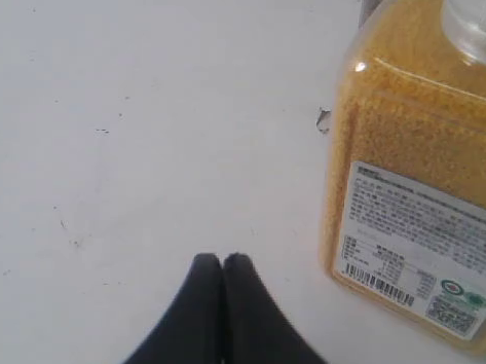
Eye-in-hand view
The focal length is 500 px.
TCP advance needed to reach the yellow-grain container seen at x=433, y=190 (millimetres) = 37
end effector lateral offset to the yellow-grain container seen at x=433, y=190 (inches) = right by 2.5
